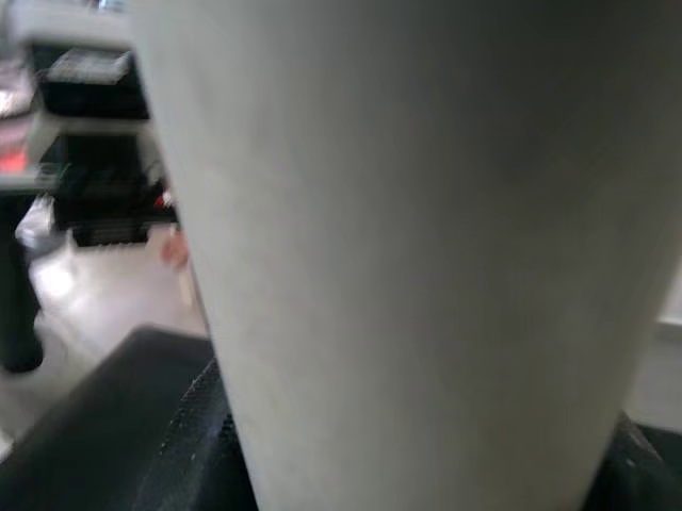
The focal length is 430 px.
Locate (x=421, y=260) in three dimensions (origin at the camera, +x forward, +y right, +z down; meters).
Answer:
(0.042, 0.008, 0.001)

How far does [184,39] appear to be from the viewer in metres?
0.041

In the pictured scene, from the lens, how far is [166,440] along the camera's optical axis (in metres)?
0.065

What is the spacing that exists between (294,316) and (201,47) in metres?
0.029

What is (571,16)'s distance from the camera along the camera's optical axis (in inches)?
1.35

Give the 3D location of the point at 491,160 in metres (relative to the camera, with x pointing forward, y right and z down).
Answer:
(0.039, 0.014, -0.008)

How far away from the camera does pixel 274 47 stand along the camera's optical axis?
0.039 m

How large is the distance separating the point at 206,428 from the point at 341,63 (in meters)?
0.055

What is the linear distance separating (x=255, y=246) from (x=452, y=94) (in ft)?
0.085

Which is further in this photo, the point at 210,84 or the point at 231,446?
the point at 231,446

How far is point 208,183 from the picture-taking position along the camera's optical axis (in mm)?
49

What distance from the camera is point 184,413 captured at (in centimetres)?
6.8

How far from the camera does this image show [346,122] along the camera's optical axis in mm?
39

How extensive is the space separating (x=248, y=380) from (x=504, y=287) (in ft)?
0.117

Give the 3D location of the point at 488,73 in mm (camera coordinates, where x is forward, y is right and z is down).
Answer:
(36, 12, -15)

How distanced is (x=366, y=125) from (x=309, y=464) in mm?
46

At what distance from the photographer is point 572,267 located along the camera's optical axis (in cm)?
4.4

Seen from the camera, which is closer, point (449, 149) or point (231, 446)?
point (449, 149)

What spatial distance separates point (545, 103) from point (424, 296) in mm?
21

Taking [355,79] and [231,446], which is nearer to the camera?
[355,79]

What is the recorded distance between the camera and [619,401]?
0.060 meters
